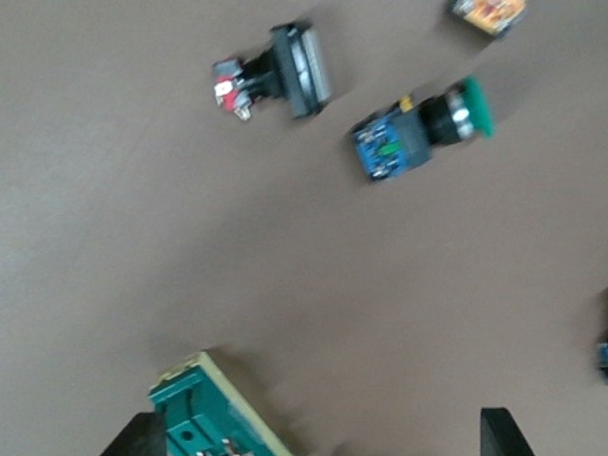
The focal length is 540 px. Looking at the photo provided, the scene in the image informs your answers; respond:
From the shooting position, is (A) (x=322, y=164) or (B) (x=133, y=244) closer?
(A) (x=322, y=164)

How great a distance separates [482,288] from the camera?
0.364m

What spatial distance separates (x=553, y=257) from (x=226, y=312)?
9.07 inches

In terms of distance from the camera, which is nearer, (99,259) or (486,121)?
(486,121)

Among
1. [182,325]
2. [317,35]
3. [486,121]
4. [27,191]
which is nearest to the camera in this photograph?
[486,121]

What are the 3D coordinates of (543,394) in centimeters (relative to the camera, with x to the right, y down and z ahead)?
(18.3, 12.7, 39.3)

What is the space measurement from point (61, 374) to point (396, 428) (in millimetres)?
256

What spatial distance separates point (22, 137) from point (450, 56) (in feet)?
0.879

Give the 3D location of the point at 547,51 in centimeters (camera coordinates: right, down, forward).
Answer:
(14.4, -10.4, 30.2)

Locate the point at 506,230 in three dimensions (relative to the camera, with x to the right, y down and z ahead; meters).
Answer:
(0.135, 0.002, 0.347)

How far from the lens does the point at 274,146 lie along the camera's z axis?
33.8cm

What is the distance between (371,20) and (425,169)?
9.6 cm

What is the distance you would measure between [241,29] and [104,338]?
239 millimetres

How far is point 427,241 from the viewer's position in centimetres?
35.4

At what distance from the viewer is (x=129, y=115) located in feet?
1.113

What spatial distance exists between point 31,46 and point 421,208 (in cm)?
25.5

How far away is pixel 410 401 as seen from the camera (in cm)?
40.4

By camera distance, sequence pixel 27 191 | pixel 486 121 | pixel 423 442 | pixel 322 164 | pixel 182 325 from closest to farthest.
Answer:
pixel 486 121
pixel 322 164
pixel 27 191
pixel 182 325
pixel 423 442

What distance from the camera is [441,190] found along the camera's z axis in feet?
1.116

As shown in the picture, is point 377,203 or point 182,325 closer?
point 377,203

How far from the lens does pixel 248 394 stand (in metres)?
0.412

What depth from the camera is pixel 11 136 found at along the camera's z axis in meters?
0.351

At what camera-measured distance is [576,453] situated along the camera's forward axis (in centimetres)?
41.2
